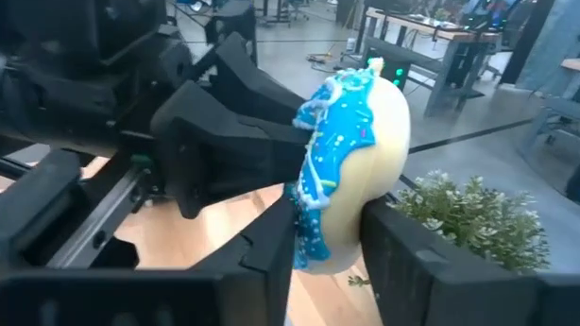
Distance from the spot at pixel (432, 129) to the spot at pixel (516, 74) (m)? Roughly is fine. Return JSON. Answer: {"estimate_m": 1.8}
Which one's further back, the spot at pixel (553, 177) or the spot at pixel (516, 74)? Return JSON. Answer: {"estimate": "spot at pixel (516, 74)"}
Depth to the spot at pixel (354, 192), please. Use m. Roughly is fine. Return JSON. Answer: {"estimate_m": 0.1}
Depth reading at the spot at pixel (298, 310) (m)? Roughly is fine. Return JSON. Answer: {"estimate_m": 0.4}
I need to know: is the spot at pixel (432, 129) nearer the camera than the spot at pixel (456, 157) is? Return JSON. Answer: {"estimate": false}
